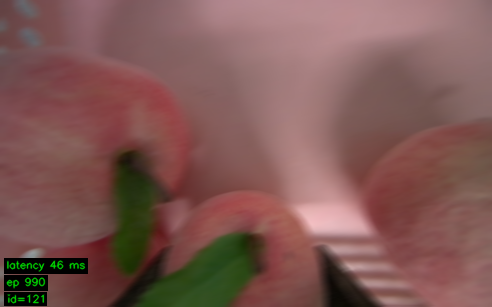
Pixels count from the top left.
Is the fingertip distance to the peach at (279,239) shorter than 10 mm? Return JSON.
{"value": false}
